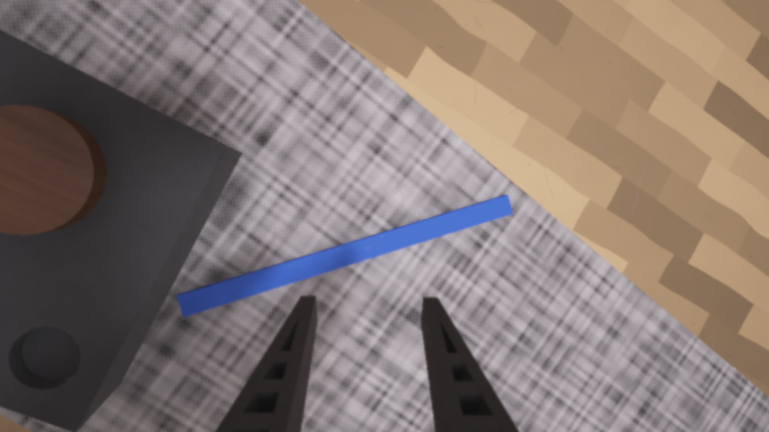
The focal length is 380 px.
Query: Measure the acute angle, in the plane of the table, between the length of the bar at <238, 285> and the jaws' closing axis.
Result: 16°
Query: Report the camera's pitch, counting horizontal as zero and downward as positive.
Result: 77°
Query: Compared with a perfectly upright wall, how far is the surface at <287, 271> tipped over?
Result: 89°
